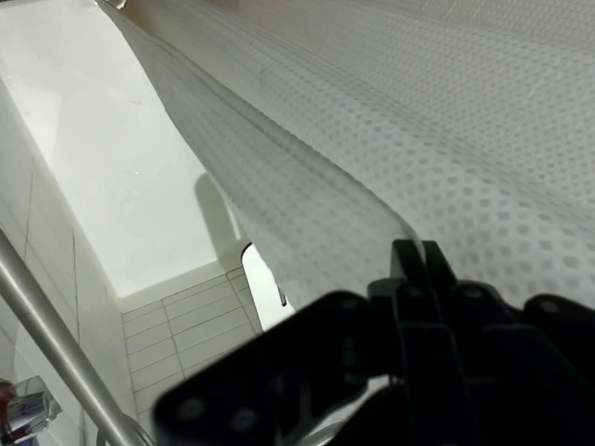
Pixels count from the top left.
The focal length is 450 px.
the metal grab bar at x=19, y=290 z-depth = 0.57 m
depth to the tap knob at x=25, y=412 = 0.54 m
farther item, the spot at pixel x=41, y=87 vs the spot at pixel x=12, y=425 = the spot at pixel x=41, y=87
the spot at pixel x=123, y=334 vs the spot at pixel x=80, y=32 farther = the spot at pixel x=123, y=334
